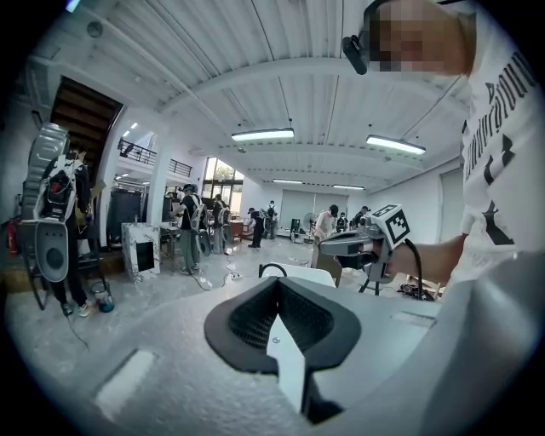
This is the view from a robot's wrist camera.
> Distance, the spot at (220, 173) to the spot at (355, 140) in centimeters?
roughly 461 cm
> Distance, the spot at (228, 129) to the spot at (186, 216) in centimeters?
roughly 204 cm
> Distance, the spot at (347, 114) to the spot at (170, 277) in centimeters?
roughly 390 cm
> Less than 170 cm between the lens and the spot at (355, 140)?
no
